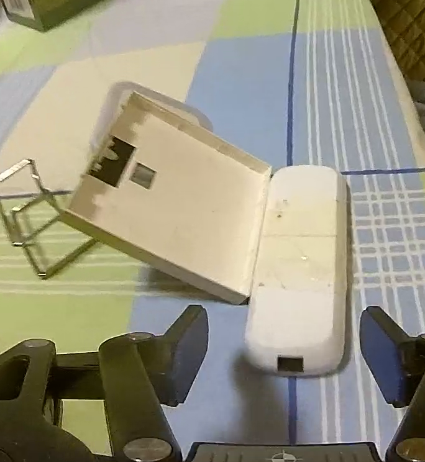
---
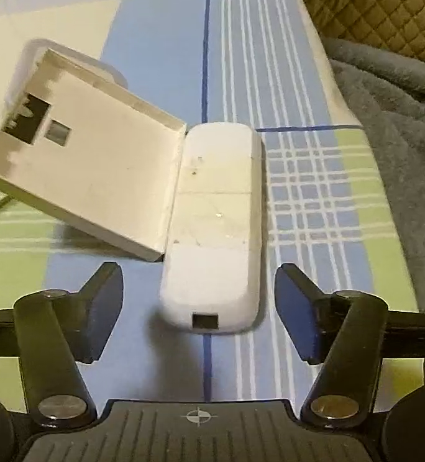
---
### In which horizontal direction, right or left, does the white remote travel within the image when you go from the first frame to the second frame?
left

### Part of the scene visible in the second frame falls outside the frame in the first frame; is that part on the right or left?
right

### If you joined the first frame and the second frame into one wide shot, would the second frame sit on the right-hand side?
yes

